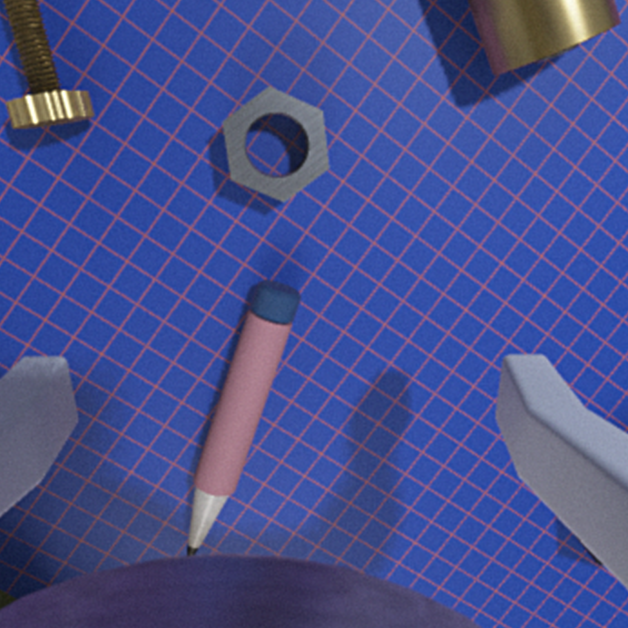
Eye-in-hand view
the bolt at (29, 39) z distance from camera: 0.147 m
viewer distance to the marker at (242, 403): 0.176 m
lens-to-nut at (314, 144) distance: 0.157 m
